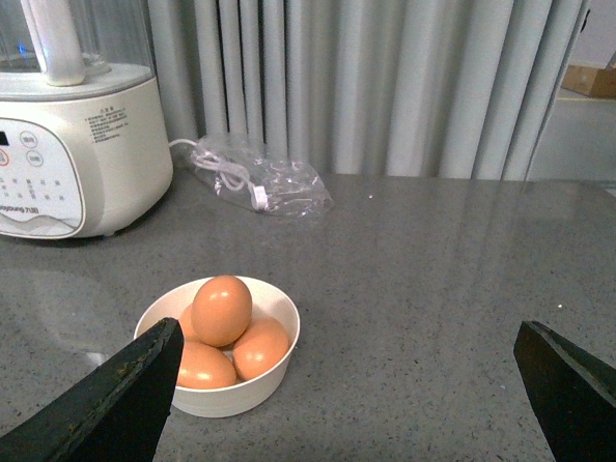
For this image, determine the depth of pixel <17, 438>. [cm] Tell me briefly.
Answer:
Looks like 6.2 centimetres.
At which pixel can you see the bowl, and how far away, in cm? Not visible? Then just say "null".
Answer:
<254, 395>, 27.2 centimetres
